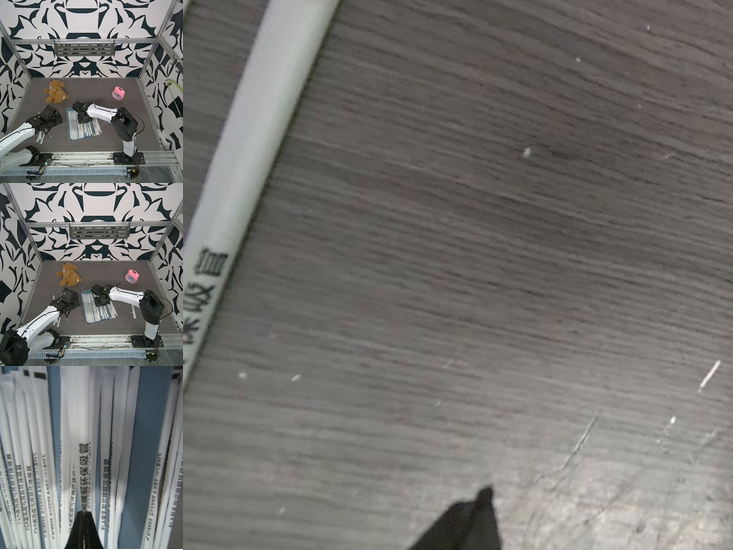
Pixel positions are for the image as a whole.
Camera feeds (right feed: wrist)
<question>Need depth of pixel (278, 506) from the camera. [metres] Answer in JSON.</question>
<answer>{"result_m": 0.18}</answer>
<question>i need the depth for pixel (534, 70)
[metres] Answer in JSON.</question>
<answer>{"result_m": 0.16}</answer>
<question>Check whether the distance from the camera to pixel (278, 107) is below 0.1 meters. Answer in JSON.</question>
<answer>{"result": false}</answer>
